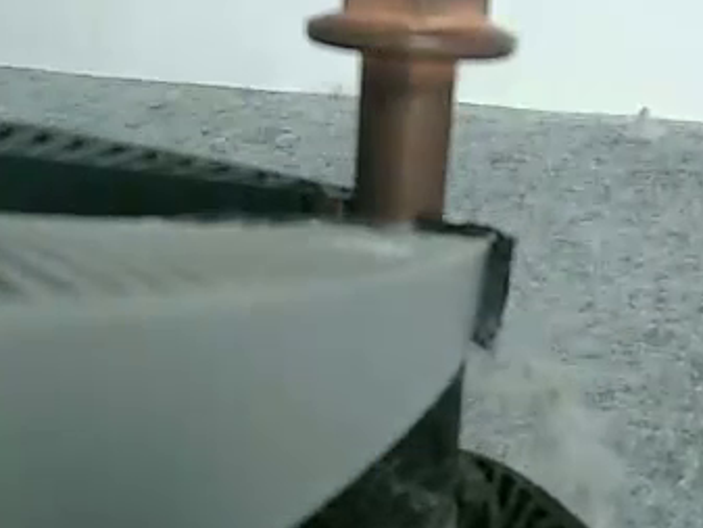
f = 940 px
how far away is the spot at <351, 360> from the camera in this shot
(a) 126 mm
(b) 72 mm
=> b
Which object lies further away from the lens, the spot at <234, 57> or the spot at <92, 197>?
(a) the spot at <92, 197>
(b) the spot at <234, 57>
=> b
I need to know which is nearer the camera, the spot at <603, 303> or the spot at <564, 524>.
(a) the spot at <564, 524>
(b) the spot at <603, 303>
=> a
